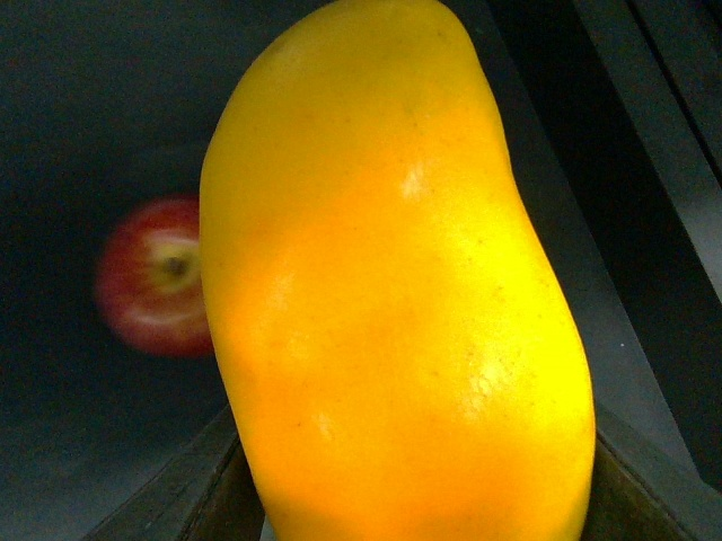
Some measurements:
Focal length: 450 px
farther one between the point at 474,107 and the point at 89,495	the point at 89,495
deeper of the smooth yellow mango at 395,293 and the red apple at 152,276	the red apple
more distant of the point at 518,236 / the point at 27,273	the point at 27,273
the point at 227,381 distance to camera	71 mm
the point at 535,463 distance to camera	62 mm
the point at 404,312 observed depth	63 mm
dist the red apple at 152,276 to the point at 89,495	134 mm
